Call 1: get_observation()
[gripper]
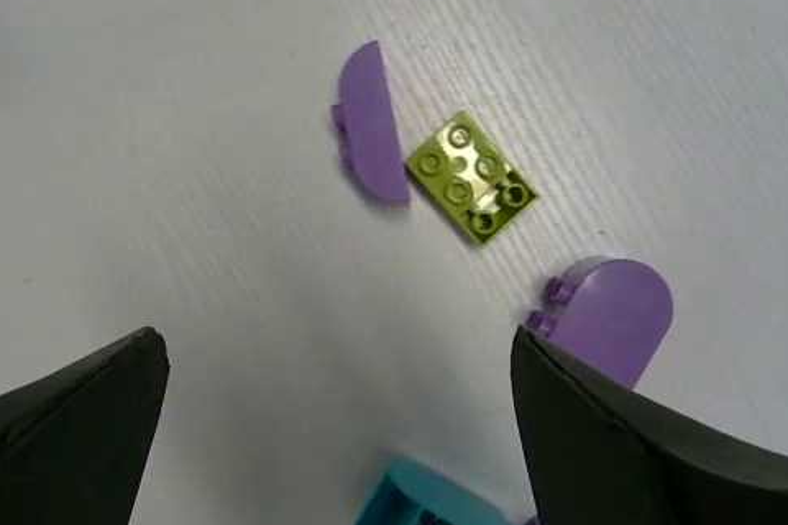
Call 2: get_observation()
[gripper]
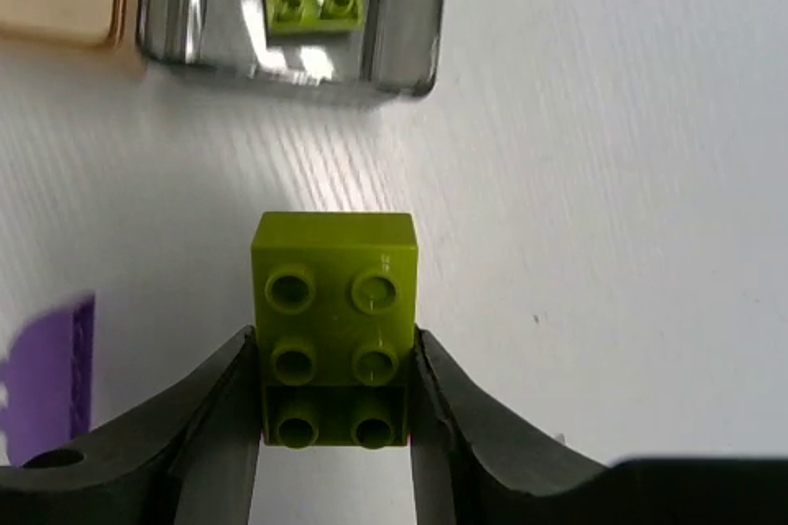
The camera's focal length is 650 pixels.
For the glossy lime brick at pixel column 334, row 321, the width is 32 millimeters.
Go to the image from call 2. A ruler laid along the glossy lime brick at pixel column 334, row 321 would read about 51 millimeters.
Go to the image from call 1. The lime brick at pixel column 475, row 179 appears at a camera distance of 257 millimeters.
